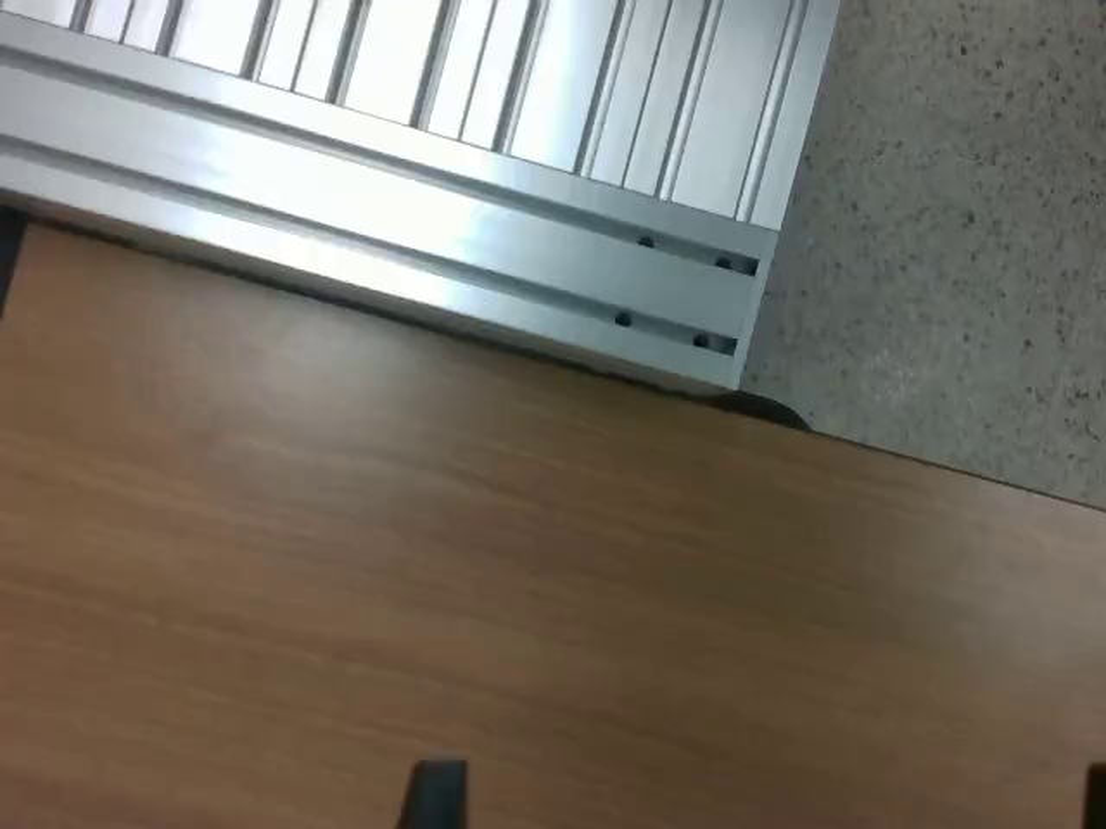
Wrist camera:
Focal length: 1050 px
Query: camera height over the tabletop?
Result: about 43.4cm
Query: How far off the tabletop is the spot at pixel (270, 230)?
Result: about 6.0cm
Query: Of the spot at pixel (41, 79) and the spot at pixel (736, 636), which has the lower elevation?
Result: the spot at pixel (736, 636)
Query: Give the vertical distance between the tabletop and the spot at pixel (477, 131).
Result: about 4.7cm
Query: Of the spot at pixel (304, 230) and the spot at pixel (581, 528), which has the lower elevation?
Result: the spot at pixel (581, 528)
